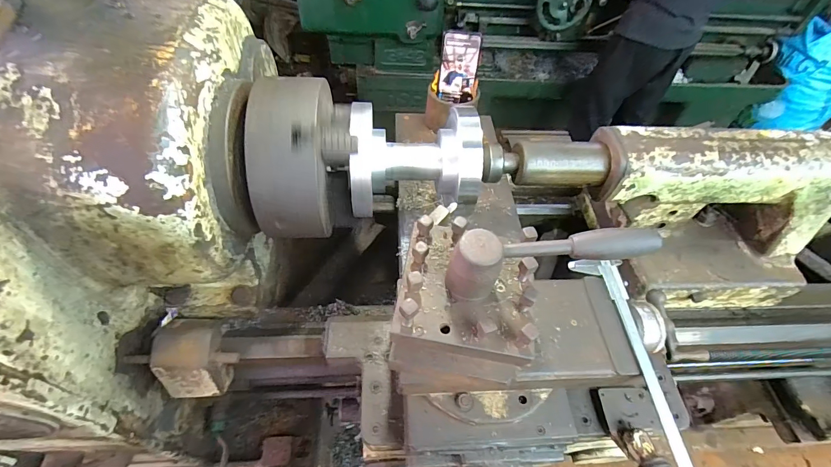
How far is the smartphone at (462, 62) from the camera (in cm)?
79.0
